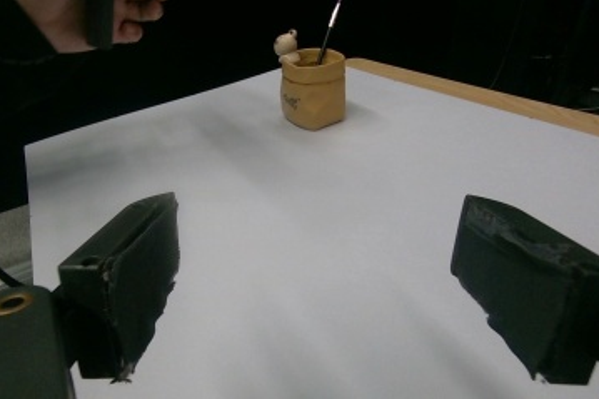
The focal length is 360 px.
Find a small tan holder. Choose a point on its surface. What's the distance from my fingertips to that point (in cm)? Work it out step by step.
Where the fingertips would meet: at (308, 226), depth ≈ 11.2 cm
Small tan holder: at (312, 101), depth ≈ 41.1 cm
Forward = object depth − fingertip depth = 41.1 − 11.2 = 29.9 cm
Right of the fingertips ≈ 3.0 cm
Down from the fingertips ≈ -12.0 cm
Distance = √(forward² + right² + down²) = √(29.9² + 3.0² + (-12.0)²) = 32.4 cm
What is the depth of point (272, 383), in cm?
19.5
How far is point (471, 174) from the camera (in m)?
0.326
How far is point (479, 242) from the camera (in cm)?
8.5
